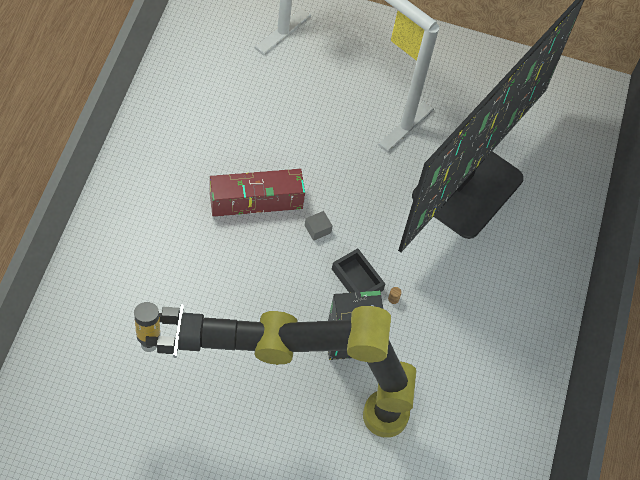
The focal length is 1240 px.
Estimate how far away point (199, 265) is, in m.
2.555
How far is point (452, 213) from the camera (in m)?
2.657
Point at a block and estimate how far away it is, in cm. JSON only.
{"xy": [318, 225], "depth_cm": 258.9}
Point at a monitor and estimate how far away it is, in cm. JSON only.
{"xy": [468, 155], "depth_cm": 246.6}
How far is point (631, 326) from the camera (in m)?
3.356
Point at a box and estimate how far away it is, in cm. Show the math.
Location: (256, 192)
Edges: (210, 196), (304, 188)
Span in the image = √((304 - 210)² + (196 - 188)²) = 94 px
True span ≈ 19.6 cm
Depth = focal length · true span / span in the image = 1240 · 19.6 / 94 = 258.6 cm
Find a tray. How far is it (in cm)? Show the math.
Location: (357, 273)
Edges: (344, 286), (371, 266)
Span in the image = √((371 - 344)² + (286 - 266)²) = 34 px
True span ≈ 7.3 cm
Depth = focal length · true span / span in the image = 1240 · 7.3 / 34 = 266.2 cm
